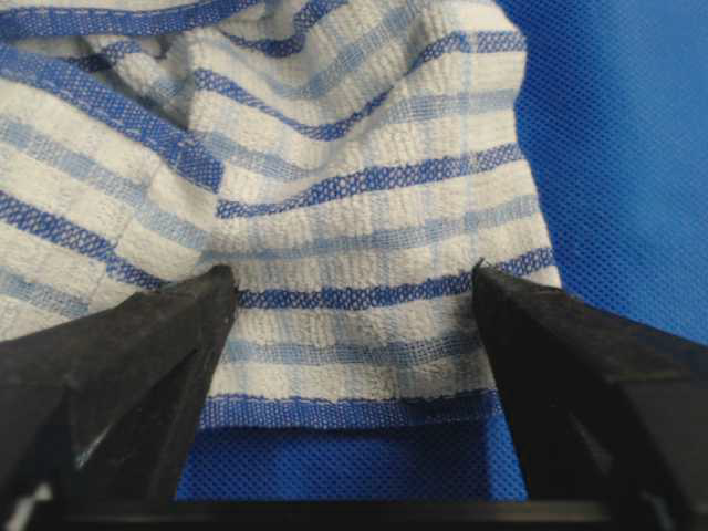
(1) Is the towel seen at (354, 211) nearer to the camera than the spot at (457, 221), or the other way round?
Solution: towel seen at (354, 211)
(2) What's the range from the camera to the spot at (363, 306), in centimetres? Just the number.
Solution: 15.8
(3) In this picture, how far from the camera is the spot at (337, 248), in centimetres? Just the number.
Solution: 15.5
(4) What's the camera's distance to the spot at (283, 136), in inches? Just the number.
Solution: 6.4
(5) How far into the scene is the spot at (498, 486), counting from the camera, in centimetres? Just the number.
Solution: 15.2
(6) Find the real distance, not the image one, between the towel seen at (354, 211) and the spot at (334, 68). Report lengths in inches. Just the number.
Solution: 1.3
